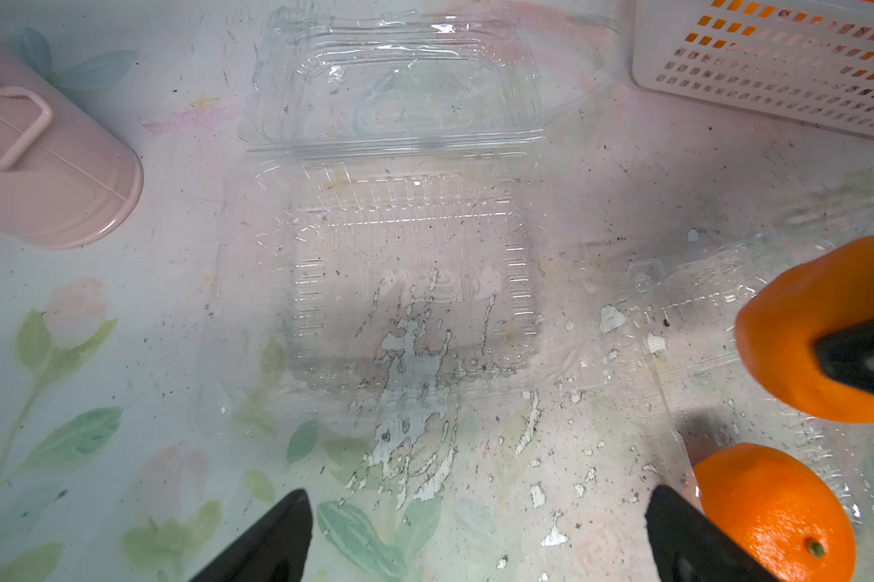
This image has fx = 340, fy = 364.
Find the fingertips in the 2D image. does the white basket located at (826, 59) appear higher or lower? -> In the 2D image, the white basket located at (826, 59) appears higher than the fingertips.
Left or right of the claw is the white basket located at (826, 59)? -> Confirmed: right.
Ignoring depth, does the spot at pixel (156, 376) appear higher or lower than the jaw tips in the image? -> In the image, the spot at pixel (156, 376) appears higher than the jaw tips.
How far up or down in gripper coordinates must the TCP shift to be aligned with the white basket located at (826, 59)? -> It's 11.9 cm up.
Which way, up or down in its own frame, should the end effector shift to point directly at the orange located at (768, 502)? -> You'd move down.
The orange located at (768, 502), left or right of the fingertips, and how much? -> 15.1 cm right or so.
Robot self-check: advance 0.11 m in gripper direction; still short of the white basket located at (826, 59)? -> Yes.
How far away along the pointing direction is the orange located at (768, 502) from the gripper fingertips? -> 5.2 cm ahead.
